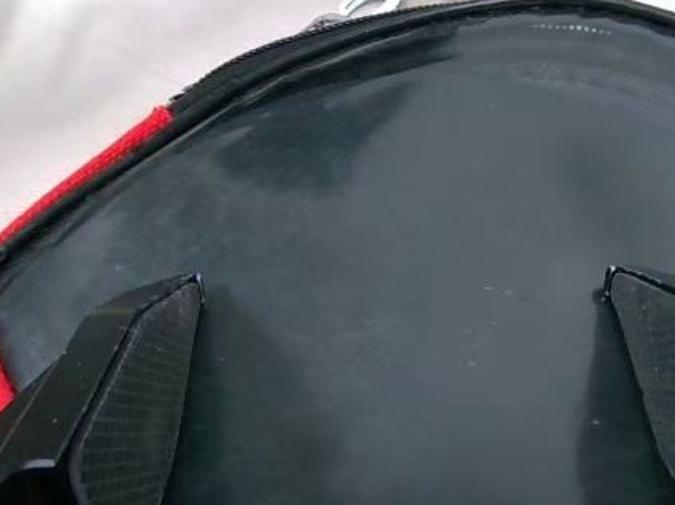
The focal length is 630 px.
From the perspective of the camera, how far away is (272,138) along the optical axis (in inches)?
4.66

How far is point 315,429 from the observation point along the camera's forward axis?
9.5 cm

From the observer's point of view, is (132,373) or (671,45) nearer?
(132,373)

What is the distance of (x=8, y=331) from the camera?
99 millimetres

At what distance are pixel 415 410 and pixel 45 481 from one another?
0.181ft

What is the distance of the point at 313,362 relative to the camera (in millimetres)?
101

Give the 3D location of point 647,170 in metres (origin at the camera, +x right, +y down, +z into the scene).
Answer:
(0.058, -0.015, 0.117)

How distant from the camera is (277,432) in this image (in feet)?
0.312

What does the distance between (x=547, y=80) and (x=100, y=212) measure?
0.090 meters

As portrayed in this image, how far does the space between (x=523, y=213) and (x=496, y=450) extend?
42 mm

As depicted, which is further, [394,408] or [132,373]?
[394,408]

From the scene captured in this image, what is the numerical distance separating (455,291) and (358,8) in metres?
0.084

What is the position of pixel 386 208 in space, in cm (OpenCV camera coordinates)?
(0.9, -0.8, 11.4)

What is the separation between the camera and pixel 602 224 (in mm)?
112

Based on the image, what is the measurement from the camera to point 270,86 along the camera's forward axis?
121 millimetres

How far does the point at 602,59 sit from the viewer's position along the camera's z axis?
12.7 centimetres

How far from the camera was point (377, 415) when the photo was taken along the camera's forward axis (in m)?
0.097

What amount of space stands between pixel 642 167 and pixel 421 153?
0.042 m

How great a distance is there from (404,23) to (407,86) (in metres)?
0.013

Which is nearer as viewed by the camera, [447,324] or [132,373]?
[132,373]

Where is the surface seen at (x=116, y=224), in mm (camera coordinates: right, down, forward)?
(-38, -5, 109)
